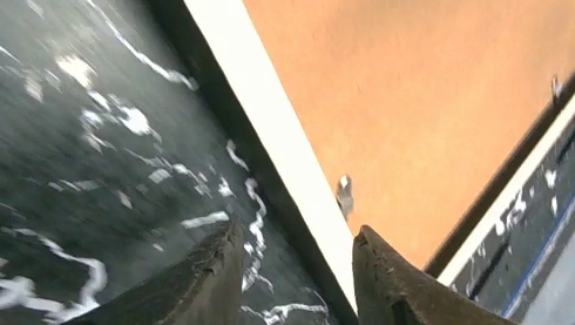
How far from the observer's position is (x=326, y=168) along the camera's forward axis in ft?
0.64

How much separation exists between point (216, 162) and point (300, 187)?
3.0 cm

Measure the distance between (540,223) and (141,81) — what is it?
383mm

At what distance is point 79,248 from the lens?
0.14 metres

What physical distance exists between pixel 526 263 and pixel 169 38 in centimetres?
39.0

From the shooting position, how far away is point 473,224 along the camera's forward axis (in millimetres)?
283

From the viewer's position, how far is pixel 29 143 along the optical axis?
12.8 cm

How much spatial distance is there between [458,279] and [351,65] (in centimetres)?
21.1

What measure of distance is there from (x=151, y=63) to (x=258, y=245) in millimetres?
84

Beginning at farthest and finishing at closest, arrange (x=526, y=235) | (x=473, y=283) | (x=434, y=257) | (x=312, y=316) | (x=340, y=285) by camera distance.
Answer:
(x=526, y=235), (x=473, y=283), (x=434, y=257), (x=312, y=316), (x=340, y=285)

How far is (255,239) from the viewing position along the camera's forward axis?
0.19 meters

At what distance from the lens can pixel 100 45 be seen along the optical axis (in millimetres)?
132

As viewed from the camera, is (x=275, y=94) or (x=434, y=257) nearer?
(x=275, y=94)

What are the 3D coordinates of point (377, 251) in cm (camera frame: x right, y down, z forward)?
(2.1, 2.0, 11.6)

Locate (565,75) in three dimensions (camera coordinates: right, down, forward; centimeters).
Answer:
(18.4, -5.7, 32.9)

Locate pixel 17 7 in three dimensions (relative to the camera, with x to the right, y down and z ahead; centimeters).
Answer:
(-6.1, -3.5, 11.7)

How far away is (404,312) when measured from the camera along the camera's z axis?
82mm

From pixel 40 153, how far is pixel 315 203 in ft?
0.29

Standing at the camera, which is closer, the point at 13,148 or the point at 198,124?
the point at 13,148

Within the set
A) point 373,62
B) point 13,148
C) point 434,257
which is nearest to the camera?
point 13,148

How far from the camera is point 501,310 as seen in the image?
0.42m

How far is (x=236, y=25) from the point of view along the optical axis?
0.14 meters

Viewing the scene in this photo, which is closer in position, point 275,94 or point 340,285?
point 275,94
